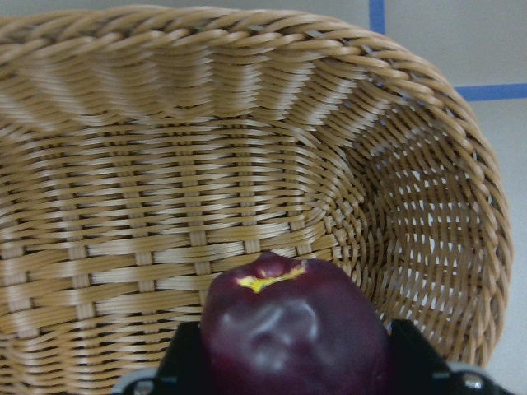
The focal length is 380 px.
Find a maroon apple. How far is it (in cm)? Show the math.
Position in the image: (290, 328)
Edge pixels: (201, 323), (380, 323)
Apparent size = 380 - 201 = 179 px
True size ≈ 6.9 cm
Distance = focal length × true size / apparent size = 380 × 6.9 / 179 = 14.6 cm
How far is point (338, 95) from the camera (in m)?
0.192
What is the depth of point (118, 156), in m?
0.206
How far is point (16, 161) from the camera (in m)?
0.199
